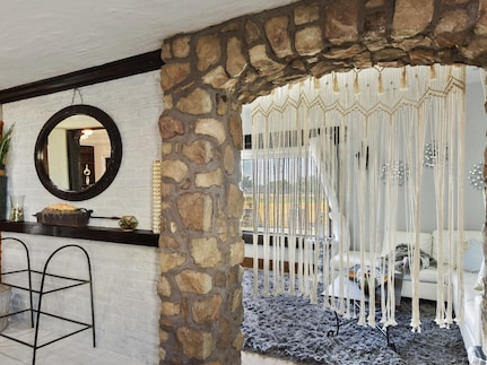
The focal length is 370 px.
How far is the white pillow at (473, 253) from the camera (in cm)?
388.3
